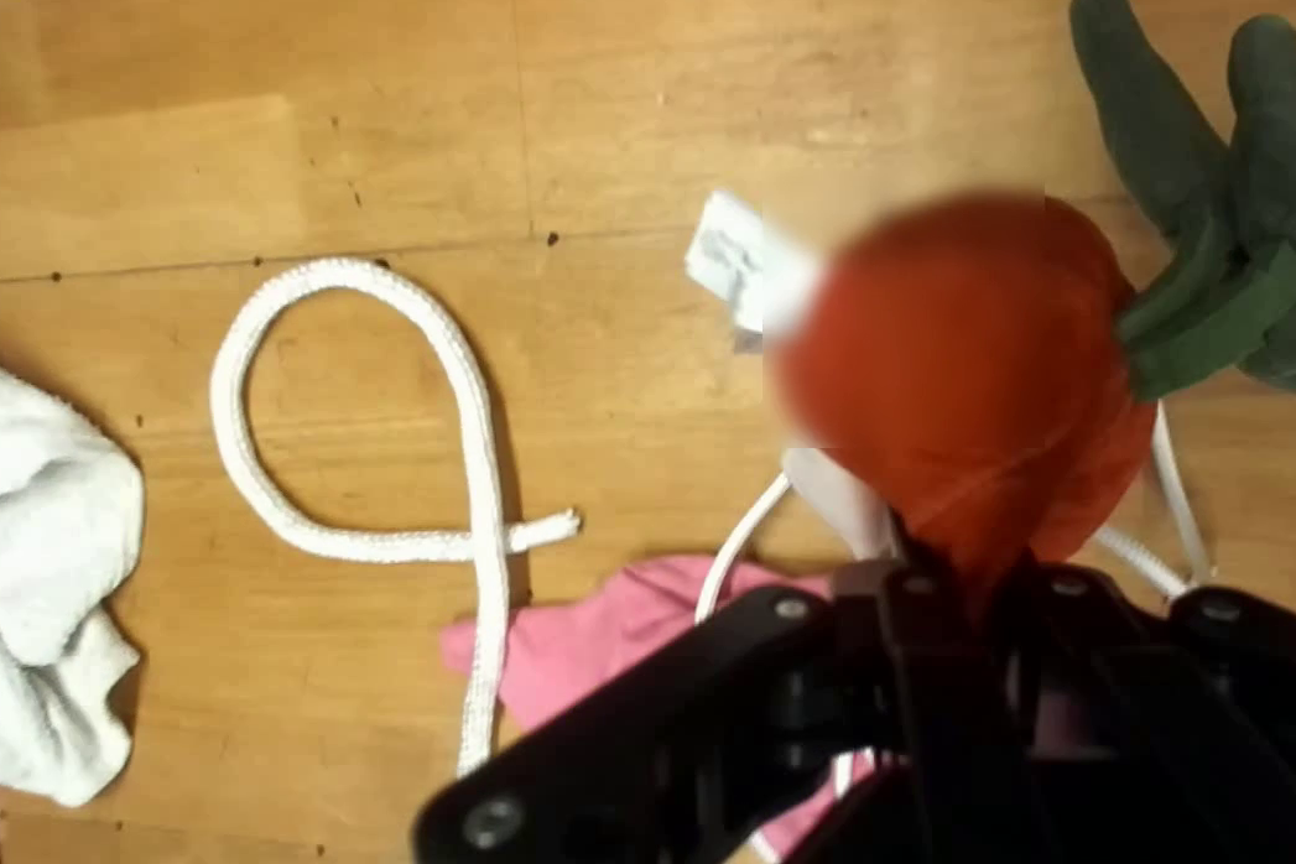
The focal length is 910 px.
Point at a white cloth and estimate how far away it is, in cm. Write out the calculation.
Position in the image: (55, 568)
Edges: (63, 400), (63, 805)
Apparent size = 805 - 400 = 405 px
Physical size ≈ 23.2 cm
Depth = focal length · physical size / apparent size = 910 · 23.2 / 405 = 52.1 cm
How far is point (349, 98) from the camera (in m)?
0.425
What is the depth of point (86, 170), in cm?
46.9
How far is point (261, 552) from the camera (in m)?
0.472
